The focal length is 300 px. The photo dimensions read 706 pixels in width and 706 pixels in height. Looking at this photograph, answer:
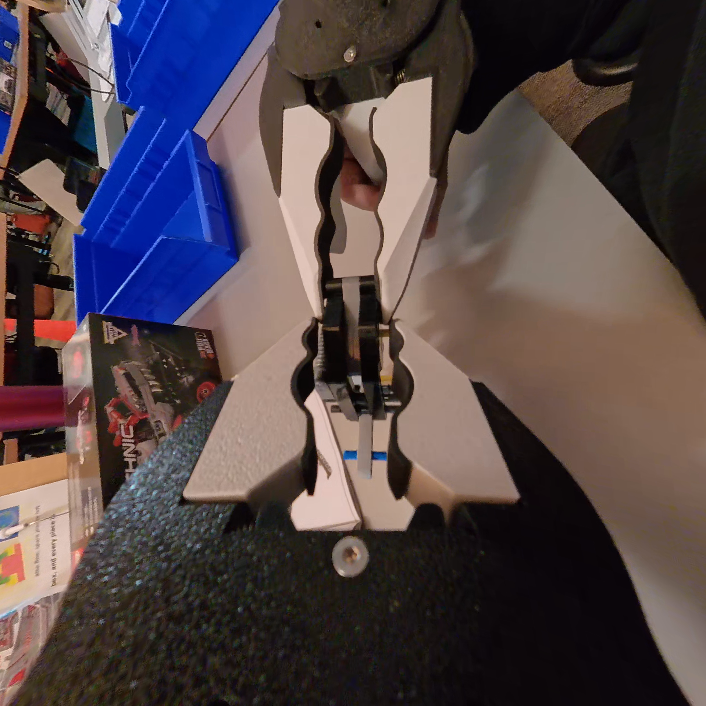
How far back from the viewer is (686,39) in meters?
0.139

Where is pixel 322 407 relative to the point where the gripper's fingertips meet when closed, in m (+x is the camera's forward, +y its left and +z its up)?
(0.155, 0.032, -0.071)

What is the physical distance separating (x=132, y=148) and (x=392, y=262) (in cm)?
50.7

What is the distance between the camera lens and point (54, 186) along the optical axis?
7.983 ft

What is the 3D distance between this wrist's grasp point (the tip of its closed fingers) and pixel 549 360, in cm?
14.5

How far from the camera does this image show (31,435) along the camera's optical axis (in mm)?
1468

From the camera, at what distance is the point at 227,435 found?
0.076 m

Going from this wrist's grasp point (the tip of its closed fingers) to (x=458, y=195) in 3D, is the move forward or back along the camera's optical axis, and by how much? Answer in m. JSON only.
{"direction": "forward", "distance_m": 0.095}

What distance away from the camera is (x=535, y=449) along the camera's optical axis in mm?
73

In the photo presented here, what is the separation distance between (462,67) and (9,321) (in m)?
2.344

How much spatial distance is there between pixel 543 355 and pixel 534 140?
16.0cm

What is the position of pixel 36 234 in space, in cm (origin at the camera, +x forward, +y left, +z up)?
(402.1, 429.6, 160.5)

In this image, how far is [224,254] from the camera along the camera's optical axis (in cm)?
38.9

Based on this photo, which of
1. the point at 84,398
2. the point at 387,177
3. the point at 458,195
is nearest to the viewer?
the point at 387,177

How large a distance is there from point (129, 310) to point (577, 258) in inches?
20.55

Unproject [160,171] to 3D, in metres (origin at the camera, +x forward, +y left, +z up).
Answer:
(0.454, 0.295, 0.279)

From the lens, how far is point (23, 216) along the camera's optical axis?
377.4 cm

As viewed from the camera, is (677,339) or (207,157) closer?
(677,339)

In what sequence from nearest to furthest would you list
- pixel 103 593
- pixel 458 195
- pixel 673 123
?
pixel 103 593 < pixel 673 123 < pixel 458 195

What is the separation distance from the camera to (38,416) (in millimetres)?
403

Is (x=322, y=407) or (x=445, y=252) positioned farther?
(x=322, y=407)

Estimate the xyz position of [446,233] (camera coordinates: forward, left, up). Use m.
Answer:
(0.251, -0.079, 0.102)

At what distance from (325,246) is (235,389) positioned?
0.290 ft

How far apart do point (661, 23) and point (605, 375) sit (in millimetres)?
189

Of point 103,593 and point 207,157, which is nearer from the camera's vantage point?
point 103,593

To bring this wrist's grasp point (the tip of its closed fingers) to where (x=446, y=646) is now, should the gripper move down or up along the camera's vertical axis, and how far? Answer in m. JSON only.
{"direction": "down", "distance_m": 0.055}

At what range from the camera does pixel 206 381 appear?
0.389m
